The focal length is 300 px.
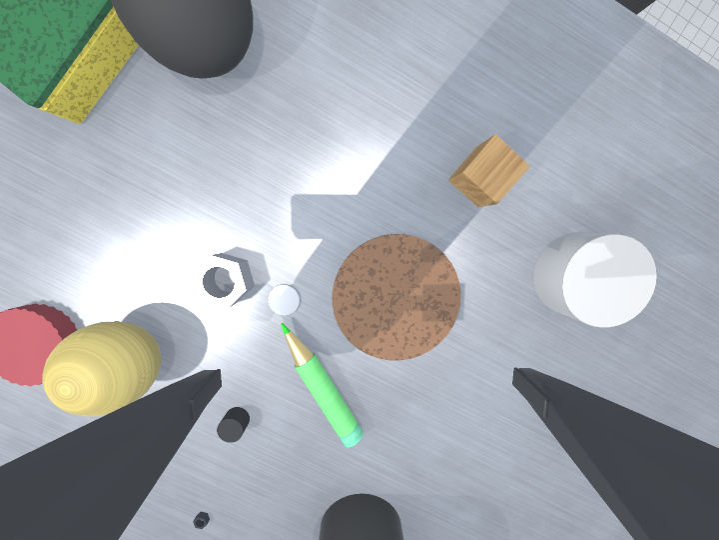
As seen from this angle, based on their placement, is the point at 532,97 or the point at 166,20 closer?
the point at 166,20

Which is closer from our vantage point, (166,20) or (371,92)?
(166,20)

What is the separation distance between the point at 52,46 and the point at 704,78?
1.302 ft

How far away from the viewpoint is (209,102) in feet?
0.643

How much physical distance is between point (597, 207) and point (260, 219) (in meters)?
0.236

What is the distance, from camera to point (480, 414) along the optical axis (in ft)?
0.754

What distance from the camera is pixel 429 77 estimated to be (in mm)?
196

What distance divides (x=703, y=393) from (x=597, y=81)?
0.247m

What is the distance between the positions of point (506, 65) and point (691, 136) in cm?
13.7

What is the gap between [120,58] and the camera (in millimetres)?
185

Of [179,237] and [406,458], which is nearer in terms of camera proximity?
[179,237]

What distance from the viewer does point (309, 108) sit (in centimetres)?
19.8

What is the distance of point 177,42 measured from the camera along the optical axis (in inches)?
5.71

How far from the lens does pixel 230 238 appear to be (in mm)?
208

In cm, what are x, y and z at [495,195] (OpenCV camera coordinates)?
(8.2, -4.5, 17.9)

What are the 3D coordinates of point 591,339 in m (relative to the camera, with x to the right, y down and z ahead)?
(0.173, 0.052, 0.223)

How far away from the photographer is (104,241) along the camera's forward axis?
20.7 centimetres
